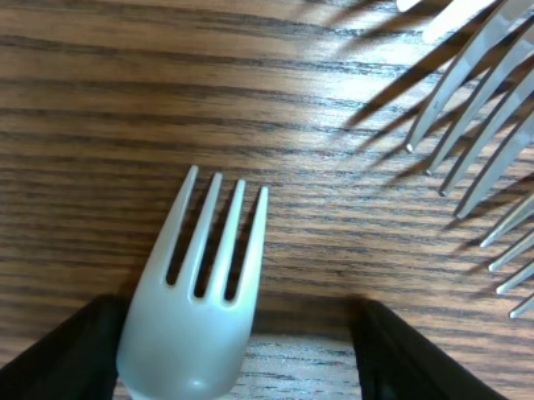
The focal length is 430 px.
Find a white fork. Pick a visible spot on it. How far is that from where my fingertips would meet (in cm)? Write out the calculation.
Where the fingertips would meet: at (235, 315), depth: about 9.5 cm
White fork: at (187, 332), depth: about 8.5 cm
Ahead = object depth - fingertip depth = 8.5 - 9.5 = -1.0 cm
Right of the fingertips: about -0.9 cm
Down from the fingertips: about 0.0 cm
Straight-line distance = sqrt(ahead^2 + right^2 + down^2) = sqrt((-1.0)^2 + (-0.9)^2 + 0.0^2) = 1.3 cm
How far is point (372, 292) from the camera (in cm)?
9.6
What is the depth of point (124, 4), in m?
0.085
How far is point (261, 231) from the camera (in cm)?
9.2
